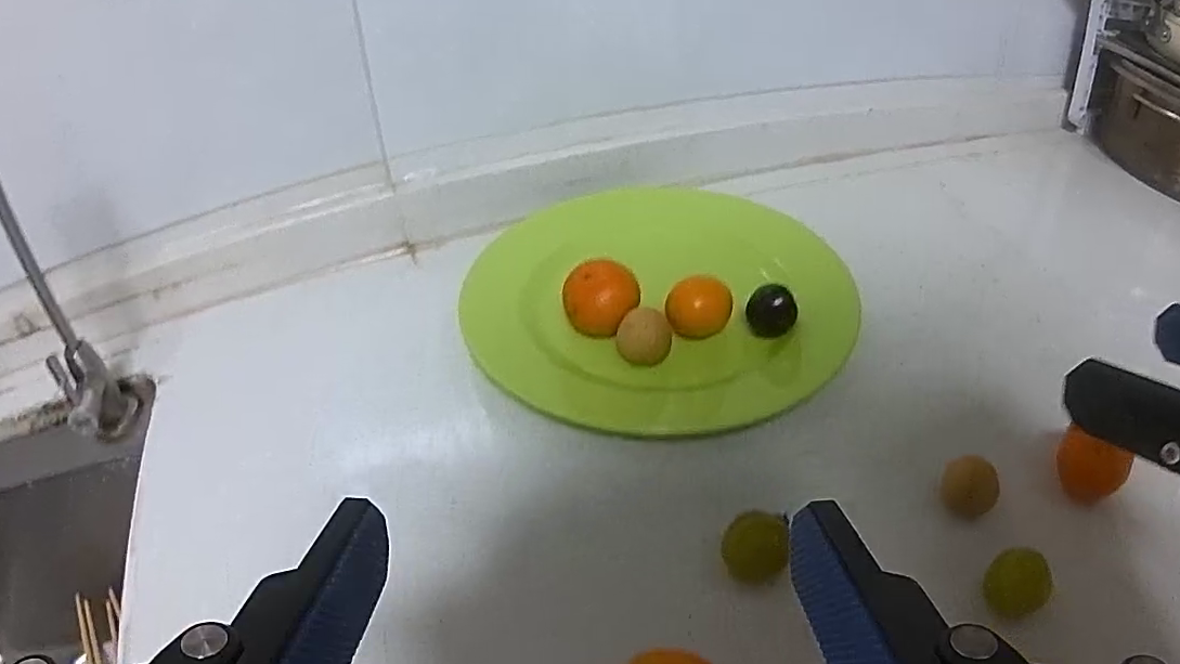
Is the orange fruit at pixel (598, 291) too wide to fit between gripper fingers that open to 1 inch?
(A) Yes
(B) No
=> A
Looking at the yellow-green round fruit at pixel (1020, 581), would the orange fruit at pixel (598, 291) have to come closer to the camera or go farther from it to end up there?
(A) closer
(B) farther
=> A
is the green plate at pixel (731, 379) down or up from the yellow-green round fruit at pixel (1020, 581) in the photo? choose one
(A) up
(B) down
=> A
